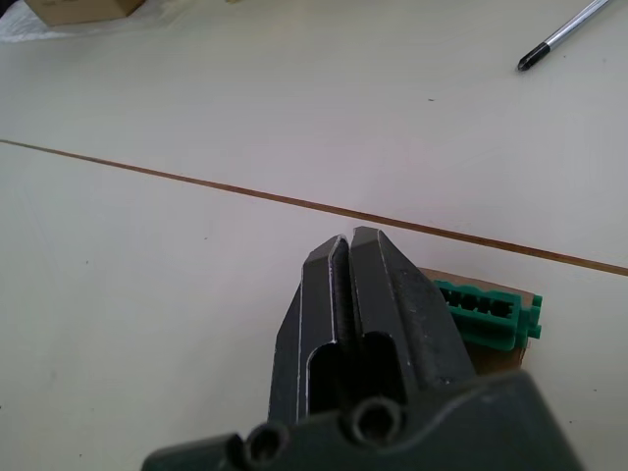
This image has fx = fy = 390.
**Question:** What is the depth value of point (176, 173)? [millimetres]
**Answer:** I'd say 213 millimetres.

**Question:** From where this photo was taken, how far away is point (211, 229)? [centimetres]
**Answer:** 18.3 centimetres, roughly.

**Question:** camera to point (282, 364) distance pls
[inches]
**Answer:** Estimated at 2.7 inches.

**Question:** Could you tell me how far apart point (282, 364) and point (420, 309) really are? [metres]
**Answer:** The distance is about 0.026 metres.

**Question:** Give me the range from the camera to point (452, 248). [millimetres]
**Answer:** Roughly 132 millimetres from the viewpoint.

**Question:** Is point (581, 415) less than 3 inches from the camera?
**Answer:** no

